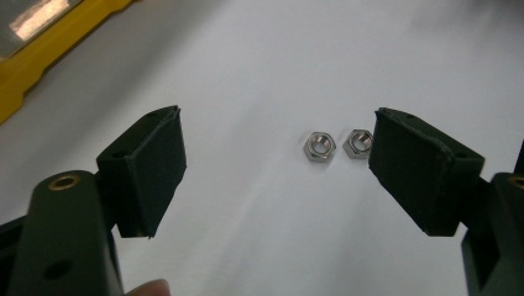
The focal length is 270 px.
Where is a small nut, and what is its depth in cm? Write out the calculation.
Location: (319, 146)
Opposite edges: (308, 158), (330, 136)
Size in pixels = √((330 - 308)² + (158 - 136)²) = 31 px
Actual size ≈ 2.4 cm
Depth = focal length × actual size / size in pixels = 270 × 2.4 / 31 = 20.9 cm
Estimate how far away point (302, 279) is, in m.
0.180
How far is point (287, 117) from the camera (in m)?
0.222
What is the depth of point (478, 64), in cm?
25.0
